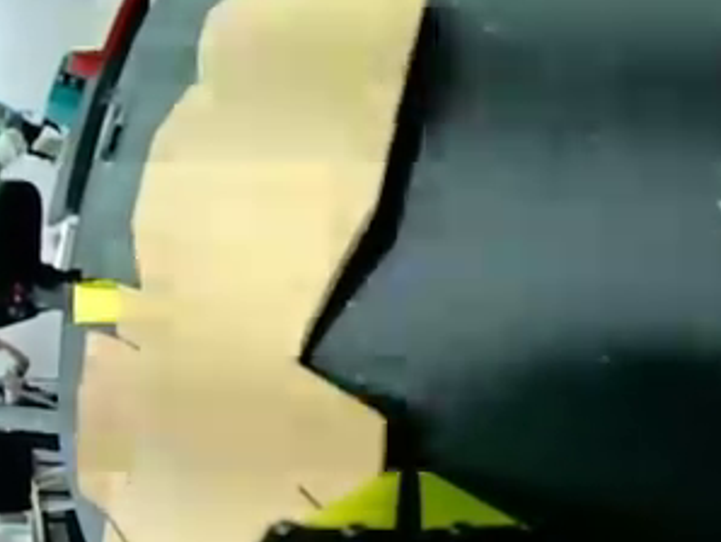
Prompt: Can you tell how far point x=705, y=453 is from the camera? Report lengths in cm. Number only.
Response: 6.1

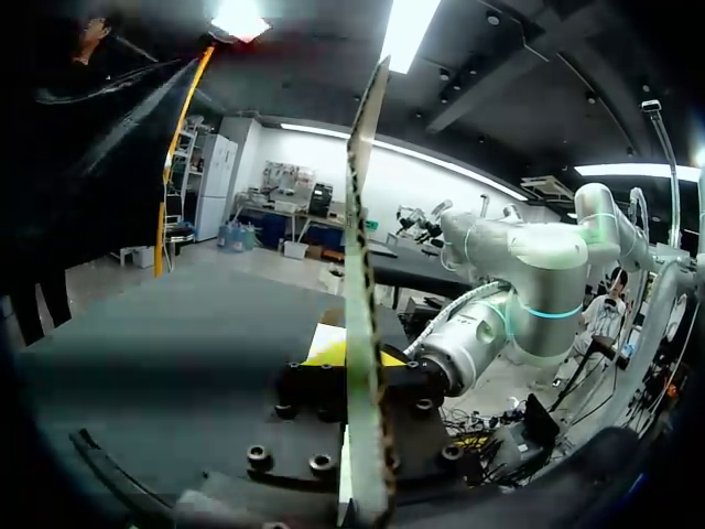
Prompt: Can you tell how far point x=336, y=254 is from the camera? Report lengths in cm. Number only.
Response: 433.4

